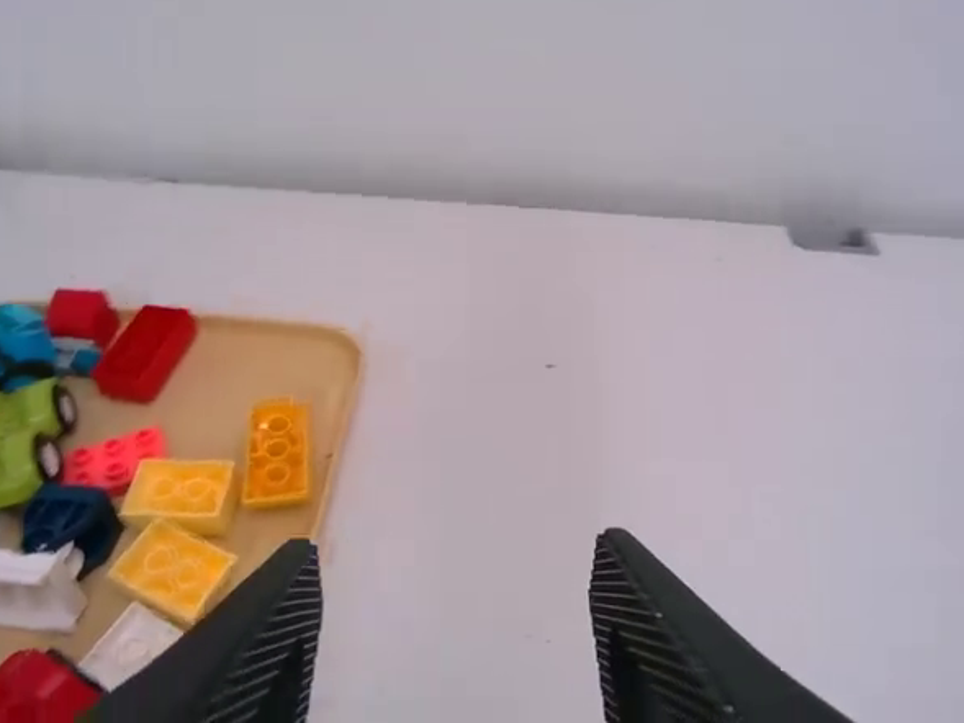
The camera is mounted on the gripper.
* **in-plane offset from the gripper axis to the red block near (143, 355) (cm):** left 18.7; down 10.5
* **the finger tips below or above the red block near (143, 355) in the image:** below
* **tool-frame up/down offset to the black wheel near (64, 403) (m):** down 0.121
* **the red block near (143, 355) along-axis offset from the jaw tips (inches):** 10.5
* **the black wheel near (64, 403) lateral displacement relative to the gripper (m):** left 0.224
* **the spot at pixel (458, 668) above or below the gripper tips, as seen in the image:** below
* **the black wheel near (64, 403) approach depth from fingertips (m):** 0.239
